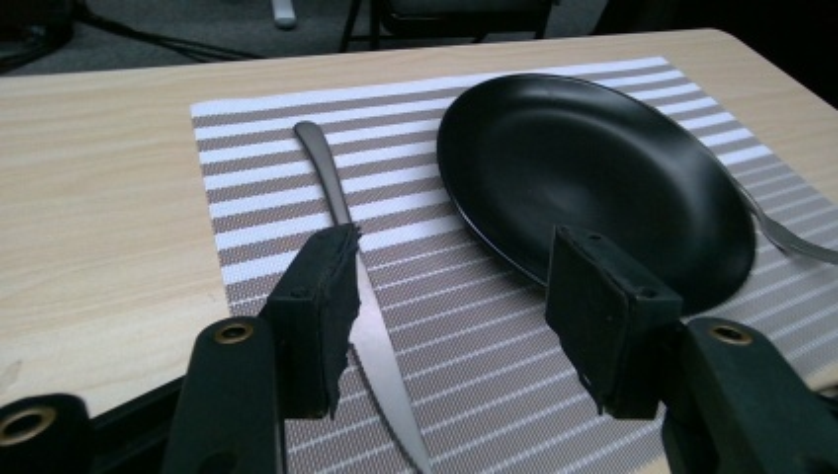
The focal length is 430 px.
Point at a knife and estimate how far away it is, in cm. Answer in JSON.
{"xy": [370, 340], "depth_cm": 21.4}
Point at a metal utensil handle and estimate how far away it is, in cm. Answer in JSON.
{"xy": [307, 129], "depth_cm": 28.5}
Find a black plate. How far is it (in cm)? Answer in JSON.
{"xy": [560, 153], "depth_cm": 30.9}
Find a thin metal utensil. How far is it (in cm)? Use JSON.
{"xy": [789, 241], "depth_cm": 30.2}
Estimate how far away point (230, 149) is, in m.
0.28
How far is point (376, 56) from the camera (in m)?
0.36
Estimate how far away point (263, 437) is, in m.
0.05
